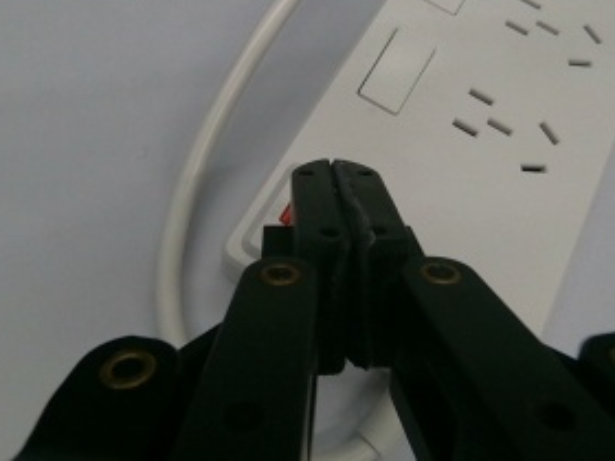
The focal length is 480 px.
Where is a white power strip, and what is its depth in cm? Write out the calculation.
Location: (475, 104)
Edge pixels: (348, 61), (604, 159)
Size in pixels = sqrt((604 - 348)**2 + (159 - 61)**2) = 274 px
Actual size ~ 8.5 cm
Distance from the camera = focal length * actual size / size in pixels = 480 * 8.5 / 274 = 14.9 cm
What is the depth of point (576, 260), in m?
0.16
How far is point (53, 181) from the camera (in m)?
0.15
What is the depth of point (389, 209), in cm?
8.8
